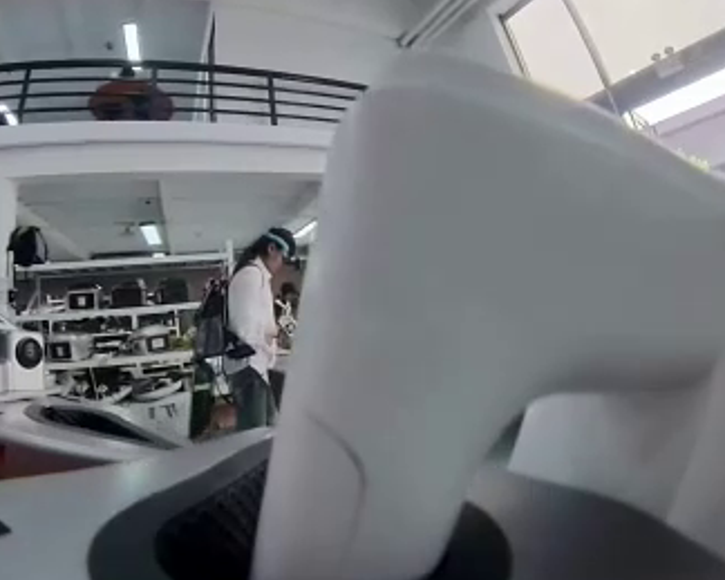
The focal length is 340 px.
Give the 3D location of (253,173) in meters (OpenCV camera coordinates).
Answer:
(-0.936, -1.008, 2.701)

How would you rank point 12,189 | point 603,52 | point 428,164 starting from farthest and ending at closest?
point 603,52, point 12,189, point 428,164

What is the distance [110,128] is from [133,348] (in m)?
1.762

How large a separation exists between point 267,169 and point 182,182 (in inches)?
31.28

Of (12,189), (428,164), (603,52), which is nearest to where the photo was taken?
(428,164)

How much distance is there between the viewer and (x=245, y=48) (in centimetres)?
289.5

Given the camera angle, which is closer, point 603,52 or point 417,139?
point 417,139

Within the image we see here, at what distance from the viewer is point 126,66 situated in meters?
2.185

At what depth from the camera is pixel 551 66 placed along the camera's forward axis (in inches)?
120.67

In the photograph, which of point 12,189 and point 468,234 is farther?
point 12,189

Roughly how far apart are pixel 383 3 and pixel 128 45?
11.878 ft

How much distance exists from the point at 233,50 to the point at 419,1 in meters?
2.694

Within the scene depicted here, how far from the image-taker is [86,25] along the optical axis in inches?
113.12

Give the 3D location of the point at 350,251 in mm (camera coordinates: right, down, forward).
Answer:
(-3, -9, 77)

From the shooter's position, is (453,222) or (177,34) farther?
(177,34)

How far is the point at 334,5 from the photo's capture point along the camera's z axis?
10.686ft

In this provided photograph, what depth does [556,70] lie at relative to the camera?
304.3 cm

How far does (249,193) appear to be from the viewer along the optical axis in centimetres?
336.6

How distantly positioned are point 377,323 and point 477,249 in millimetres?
27

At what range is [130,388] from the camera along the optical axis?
2.185 m

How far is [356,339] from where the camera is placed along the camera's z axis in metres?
0.076

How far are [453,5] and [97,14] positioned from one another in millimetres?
4724

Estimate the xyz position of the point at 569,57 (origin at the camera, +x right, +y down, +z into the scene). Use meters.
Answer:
(2.314, -2.401, 2.876)
